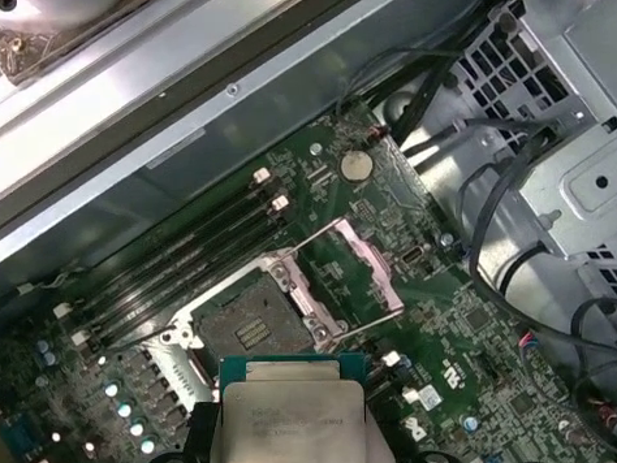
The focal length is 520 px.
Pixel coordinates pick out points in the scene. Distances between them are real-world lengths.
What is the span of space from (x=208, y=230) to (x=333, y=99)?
11.3cm

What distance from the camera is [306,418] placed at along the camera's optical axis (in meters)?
0.154

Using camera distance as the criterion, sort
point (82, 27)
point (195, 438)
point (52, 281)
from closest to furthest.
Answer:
point (195, 438) < point (52, 281) < point (82, 27)

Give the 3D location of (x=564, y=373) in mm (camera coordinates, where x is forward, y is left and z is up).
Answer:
(348, -165, -92)

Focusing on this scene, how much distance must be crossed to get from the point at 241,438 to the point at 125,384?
19.3 centimetres

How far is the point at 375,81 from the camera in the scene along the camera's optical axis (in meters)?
0.343

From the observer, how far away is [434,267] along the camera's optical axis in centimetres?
33.4

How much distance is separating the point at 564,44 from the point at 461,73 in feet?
0.274

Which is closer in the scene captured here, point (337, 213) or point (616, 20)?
point (616, 20)

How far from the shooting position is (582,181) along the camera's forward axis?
0.849 feet

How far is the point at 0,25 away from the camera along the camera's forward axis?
33.4 centimetres

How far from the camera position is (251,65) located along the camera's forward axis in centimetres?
18.4

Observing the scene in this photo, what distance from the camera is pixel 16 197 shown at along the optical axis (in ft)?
0.571

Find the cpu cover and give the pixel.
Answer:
(374, 267)

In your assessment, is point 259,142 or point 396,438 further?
point 259,142

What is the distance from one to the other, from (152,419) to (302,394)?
0.199m

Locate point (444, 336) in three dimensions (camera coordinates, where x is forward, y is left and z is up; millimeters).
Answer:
(332, -85, -66)

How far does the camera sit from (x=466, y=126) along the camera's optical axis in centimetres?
35.4
